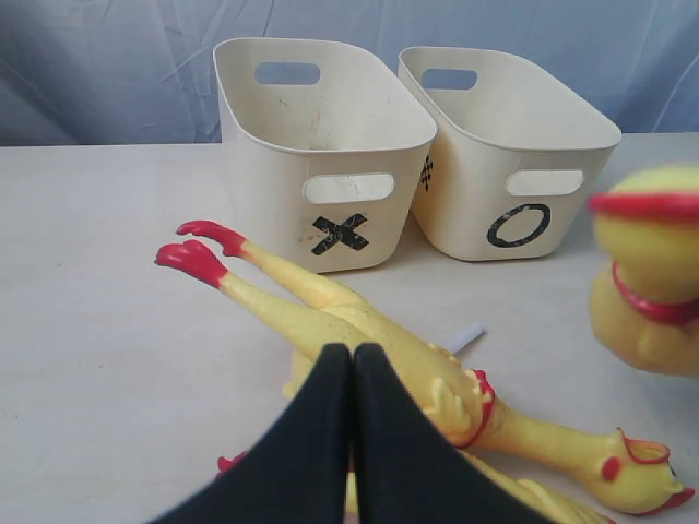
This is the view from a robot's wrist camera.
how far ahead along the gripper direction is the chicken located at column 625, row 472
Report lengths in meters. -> 0.17 m
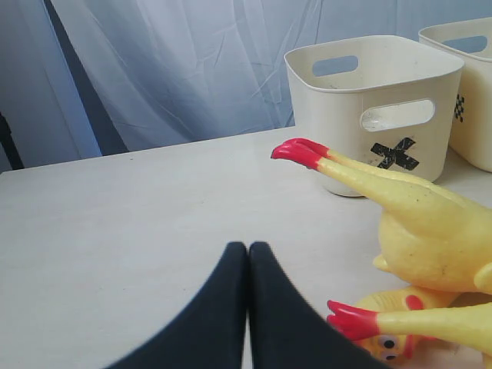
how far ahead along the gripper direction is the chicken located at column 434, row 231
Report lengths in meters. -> 0.13 m
